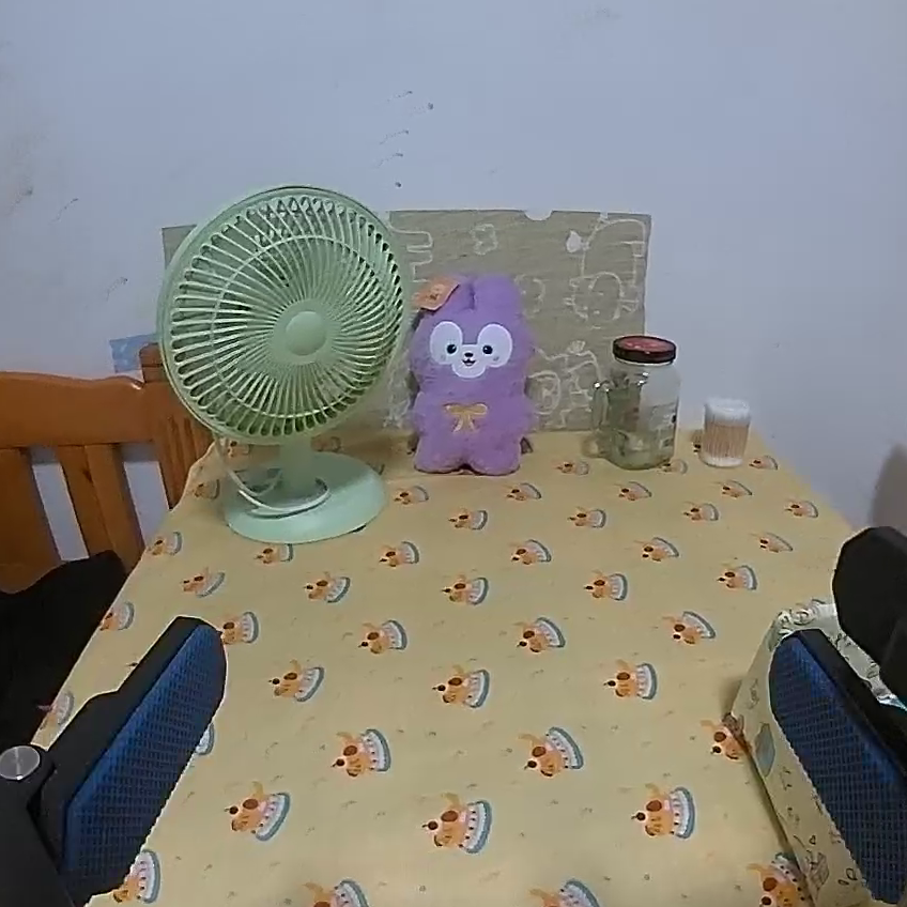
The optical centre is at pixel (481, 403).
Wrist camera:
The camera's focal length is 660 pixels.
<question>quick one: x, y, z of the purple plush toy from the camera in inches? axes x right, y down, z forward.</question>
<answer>-1.0, -3.6, 28.1</answer>
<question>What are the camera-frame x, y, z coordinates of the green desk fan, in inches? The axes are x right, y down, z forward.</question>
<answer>-6.4, -4.1, 18.9</answer>
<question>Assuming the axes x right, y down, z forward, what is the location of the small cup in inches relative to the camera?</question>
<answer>10.6, -1.0, 28.6</answer>
